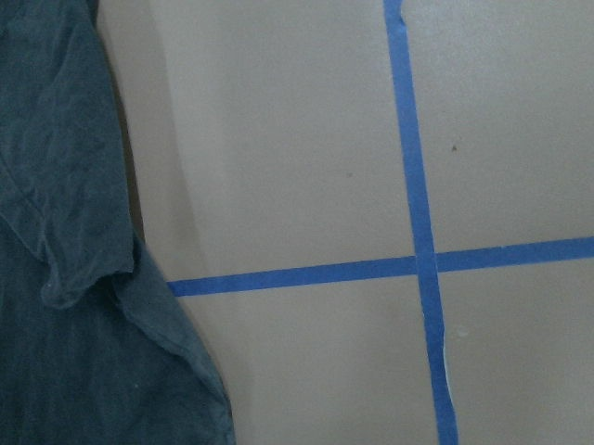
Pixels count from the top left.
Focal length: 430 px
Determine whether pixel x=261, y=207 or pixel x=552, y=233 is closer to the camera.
Pixel x=552, y=233 sits closer.
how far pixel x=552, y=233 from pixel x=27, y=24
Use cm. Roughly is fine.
It comes to 35 cm.
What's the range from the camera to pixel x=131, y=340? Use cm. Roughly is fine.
I'd say 25 cm.
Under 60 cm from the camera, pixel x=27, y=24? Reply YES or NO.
YES
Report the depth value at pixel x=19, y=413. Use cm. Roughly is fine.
27 cm, roughly.
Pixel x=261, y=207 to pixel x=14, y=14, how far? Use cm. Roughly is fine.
I'd say 23 cm.
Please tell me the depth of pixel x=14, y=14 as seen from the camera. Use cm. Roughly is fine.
About 29 cm from the camera.
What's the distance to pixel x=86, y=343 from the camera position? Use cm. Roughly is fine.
That's 26 cm.
